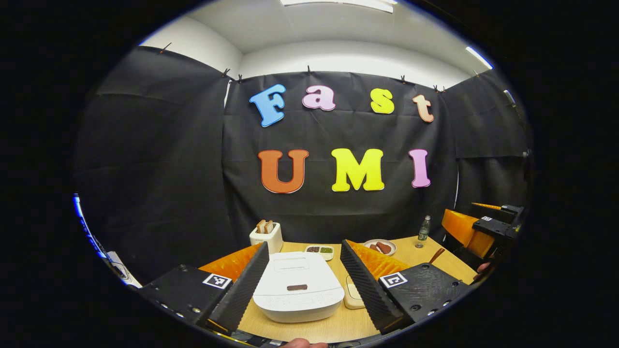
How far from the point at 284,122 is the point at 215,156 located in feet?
1.671

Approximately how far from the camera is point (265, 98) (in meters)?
0.936

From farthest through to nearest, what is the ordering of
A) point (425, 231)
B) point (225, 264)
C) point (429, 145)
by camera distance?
point (429, 145)
point (425, 231)
point (225, 264)

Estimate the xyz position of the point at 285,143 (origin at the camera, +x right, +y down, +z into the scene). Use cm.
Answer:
(-15.1, -23.7, 93.7)

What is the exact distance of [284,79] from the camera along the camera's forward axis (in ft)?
3.049

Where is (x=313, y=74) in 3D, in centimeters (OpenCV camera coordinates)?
(3.0, -87.9, 91.8)

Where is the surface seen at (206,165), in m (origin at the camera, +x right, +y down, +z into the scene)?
(-0.609, -0.081, 0.766)

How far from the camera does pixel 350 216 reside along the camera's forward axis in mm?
917

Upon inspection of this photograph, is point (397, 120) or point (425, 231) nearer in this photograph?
point (425, 231)

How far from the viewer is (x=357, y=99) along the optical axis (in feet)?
2.989

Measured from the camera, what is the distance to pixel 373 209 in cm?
90.5

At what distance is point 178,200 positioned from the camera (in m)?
0.562

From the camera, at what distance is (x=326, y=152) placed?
3.062ft

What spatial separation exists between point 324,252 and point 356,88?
120.8cm

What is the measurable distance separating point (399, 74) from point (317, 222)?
1.513 m

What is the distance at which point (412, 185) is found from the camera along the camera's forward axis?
2.772 feet

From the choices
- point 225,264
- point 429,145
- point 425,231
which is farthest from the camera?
point 429,145

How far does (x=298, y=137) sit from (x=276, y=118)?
0.224 meters

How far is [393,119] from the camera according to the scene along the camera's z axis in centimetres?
88.0

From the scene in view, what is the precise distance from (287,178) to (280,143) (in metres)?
0.256

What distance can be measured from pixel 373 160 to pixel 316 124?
440mm

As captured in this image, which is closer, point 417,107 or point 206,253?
point 206,253
